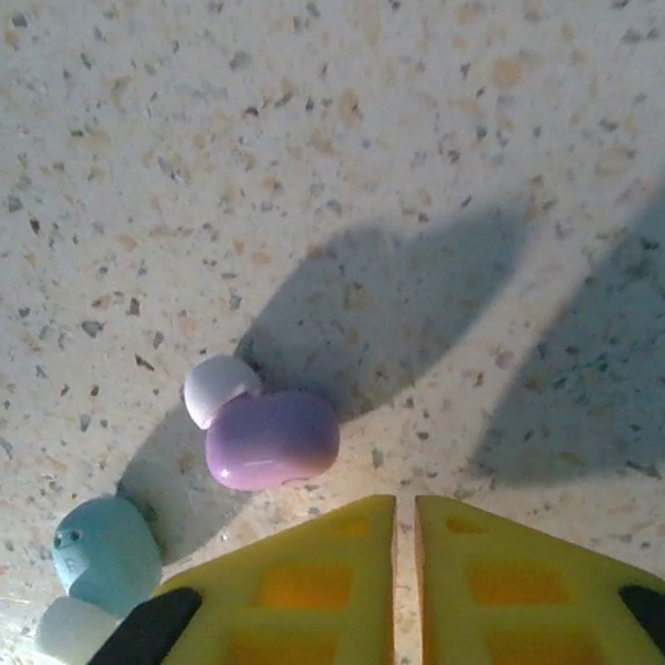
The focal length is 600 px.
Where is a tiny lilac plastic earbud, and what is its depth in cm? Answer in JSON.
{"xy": [274, 439], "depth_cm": 9.0}
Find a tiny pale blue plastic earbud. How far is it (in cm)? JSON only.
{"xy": [104, 546], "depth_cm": 10.1}
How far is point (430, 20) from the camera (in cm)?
8.8
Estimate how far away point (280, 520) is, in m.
0.10
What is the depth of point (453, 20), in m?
0.09
